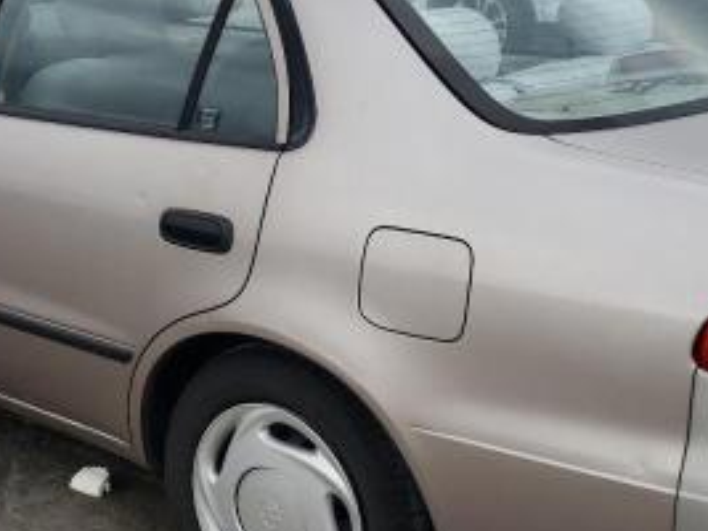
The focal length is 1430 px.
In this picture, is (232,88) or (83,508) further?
(83,508)

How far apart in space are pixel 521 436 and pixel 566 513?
0.15 m

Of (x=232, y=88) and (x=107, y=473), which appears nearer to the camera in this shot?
(x=232, y=88)

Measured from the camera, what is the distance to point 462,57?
8.69ft

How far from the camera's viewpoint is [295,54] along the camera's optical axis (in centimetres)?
268

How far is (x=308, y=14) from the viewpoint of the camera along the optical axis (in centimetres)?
270

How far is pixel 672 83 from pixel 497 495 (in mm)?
968

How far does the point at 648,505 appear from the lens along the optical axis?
2.26 metres

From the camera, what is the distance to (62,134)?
3008mm

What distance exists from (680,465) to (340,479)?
669 millimetres

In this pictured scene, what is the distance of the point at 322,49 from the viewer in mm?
2656

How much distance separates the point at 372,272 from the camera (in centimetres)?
246

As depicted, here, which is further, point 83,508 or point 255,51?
point 83,508

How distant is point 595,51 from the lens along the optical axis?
2.92m

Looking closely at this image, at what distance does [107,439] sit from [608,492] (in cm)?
124

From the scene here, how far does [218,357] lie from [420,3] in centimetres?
79

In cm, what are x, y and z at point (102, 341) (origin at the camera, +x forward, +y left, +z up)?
(295, 52, -16)

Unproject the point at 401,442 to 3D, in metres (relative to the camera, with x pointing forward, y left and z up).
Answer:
(2.47, -0.08, -0.30)

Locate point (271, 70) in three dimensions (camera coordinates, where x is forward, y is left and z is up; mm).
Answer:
(2726, 157, 372)

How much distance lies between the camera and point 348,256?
249 cm

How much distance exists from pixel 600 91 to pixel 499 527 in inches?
34.3
